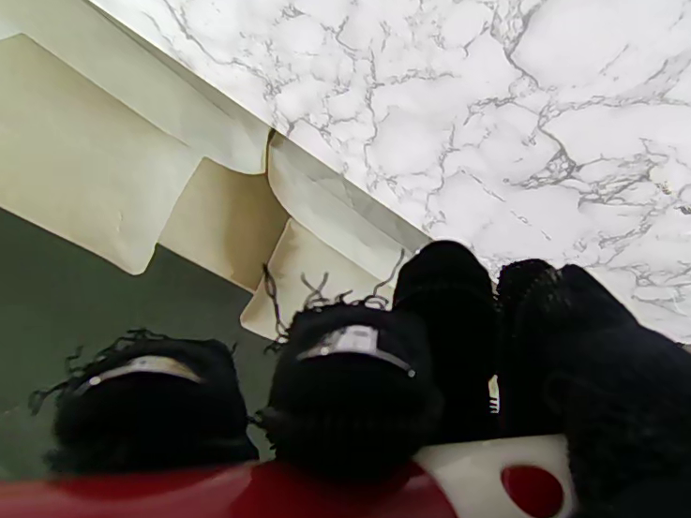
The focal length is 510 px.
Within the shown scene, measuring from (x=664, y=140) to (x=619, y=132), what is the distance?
27 millimetres

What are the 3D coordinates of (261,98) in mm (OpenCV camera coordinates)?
(-69, -137, 466)

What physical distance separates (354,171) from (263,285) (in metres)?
0.210

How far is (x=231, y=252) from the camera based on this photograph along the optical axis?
629 millimetres

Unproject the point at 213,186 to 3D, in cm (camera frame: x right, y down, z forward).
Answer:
(-14.5, -8.0, 61.7)

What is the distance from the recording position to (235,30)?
0.392 metres

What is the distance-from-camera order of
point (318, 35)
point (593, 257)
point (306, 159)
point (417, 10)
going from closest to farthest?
point (417, 10) < point (318, 35) < point (593, 257) < point (306, 159)

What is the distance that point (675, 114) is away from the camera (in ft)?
0.900

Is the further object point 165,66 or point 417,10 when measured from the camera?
point 165,66

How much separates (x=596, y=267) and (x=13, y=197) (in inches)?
21.36

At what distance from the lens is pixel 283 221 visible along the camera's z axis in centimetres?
67.0

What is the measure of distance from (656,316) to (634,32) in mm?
390

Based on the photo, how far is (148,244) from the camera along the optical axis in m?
0.572

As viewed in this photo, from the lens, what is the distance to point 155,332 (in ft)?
1.886

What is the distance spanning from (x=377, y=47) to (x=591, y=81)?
13.7 cm

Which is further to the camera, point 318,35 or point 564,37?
point 318,35

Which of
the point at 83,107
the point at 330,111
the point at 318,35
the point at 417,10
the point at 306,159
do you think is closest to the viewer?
the point at 417,10

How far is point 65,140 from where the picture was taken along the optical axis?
53.0cm

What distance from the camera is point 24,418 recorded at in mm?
502

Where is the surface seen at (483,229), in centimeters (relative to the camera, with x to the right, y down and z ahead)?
(14.2, -3.0, 51.3)

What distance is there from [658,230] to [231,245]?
0.455 m

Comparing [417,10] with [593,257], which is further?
[593,257]

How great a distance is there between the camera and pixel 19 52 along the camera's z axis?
20.08 inches
